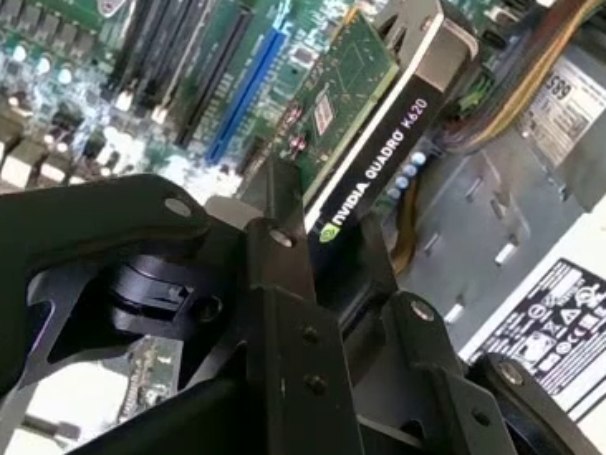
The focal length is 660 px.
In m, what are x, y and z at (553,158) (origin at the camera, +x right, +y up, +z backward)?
(0.112, 0.031, -0.295)

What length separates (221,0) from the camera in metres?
0.35

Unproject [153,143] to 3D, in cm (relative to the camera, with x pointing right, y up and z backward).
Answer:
(-9.1, 5.1, -39.5)

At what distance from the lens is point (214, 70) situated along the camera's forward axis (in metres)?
0.36

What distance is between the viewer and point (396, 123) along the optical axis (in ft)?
0.43

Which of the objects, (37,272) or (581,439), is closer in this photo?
(37,272)

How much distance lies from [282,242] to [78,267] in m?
0.04

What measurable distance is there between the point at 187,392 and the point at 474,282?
9.62 inches

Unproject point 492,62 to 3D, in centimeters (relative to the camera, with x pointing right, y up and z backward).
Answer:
(10.6, 9.2, -36.8)

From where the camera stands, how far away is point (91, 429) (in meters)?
0.54

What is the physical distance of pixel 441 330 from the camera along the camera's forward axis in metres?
0.12

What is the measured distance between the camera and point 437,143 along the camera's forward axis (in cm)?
32.0

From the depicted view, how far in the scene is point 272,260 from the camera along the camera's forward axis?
0.362ft

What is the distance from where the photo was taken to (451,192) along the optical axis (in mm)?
366

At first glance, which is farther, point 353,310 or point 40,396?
point 40,396

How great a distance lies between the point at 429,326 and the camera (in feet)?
0.40

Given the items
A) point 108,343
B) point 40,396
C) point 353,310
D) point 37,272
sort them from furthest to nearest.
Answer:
point 40,396 → point 353,310 → point 108,343 → point 37,272

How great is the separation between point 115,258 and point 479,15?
316 mm

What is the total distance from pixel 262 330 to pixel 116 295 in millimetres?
29

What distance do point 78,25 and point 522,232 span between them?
257 millimetres

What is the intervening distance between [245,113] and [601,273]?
21.3 cm

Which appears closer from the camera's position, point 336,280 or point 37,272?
point 37,272

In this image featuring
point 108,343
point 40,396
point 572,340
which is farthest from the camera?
point 40,396
